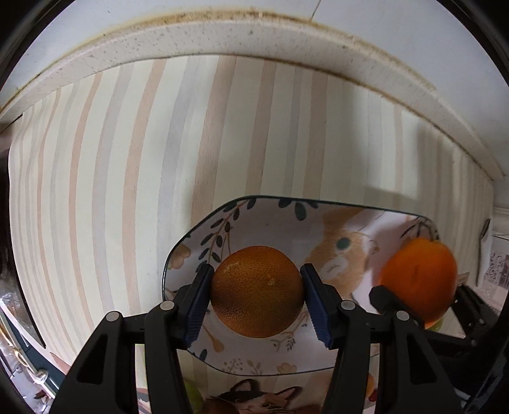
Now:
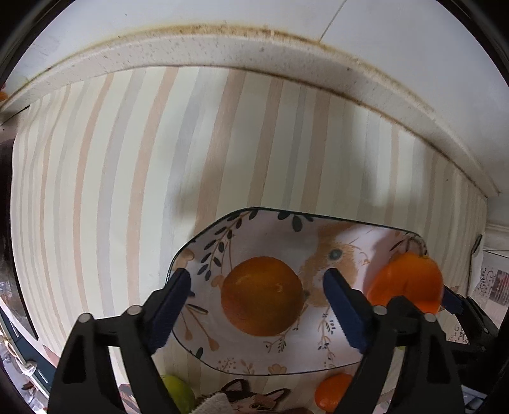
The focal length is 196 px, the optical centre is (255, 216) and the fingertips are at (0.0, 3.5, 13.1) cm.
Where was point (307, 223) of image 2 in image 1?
[311, 210]
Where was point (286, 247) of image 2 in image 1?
[290, 238]
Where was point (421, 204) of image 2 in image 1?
[429, 187]
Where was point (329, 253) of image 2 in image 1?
[336, 242]
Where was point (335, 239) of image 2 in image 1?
[342, 227]
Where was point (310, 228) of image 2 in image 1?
[315, 216]
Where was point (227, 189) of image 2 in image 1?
[222, 181]
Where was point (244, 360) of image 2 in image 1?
[251, 360]
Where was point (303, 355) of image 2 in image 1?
[314, 352]
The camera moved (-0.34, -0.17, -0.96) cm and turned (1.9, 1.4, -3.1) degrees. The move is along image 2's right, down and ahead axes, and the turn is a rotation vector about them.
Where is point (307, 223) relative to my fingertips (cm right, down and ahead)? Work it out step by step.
Same point in image 1: (311, 210)
Lens distortion: small
Without the rotation = (311, 210) rotated by (-1.9, -1.4, 3.1) degrees = (306, 219)
Shift in y = 219 - 223 = -4 px, too small to triangulate
Depth by eye ≈ 12.9 cm
Right of the camera = (x - centre x) × depth / focal length = (307 - 255) × 12.9 / 196 = 3.4 cm
Down from the camera = (y - centre y) × depth / focal length = (223 - 216) × 12.9 / 196 = 0.5 cm
From the fingertips = (right, down, depth) - fingertips = (3.4, 0.5, 12.9) - (0.0, 3.5, 13.1) = (3.4, -3.0, -0.2) cm
Would closing now pinch that exact spot? no
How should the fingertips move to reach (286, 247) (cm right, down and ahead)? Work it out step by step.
Same point in image 1: (290, 238)
Lens distortion: small
Without the rotation = (290, 238) rotated by (-1.9, -1.4, 3.1) degrees = (284, 246)
Shift in x = 284 - 286 = -2 px, too small to triangulate
Depth by eye ≈ 13.2 cm
Right of the camera = (x - centre x) × depth / focal length = (286 - 255) × 13.2 / 196 = 2.1 cm
Down from the camera = (y - centre y) × depth / focal length = (247 - 216) × 13.2 / 196 = 2.1 cm
From the fingertips = (right, down, depth) - fingertips = (2.1, 2.1, 13.2) - (0.0, 3.5, 13.1) = (2.1, -1.4, 0.1) cm
Would closing now pinch that exact spot? maybe
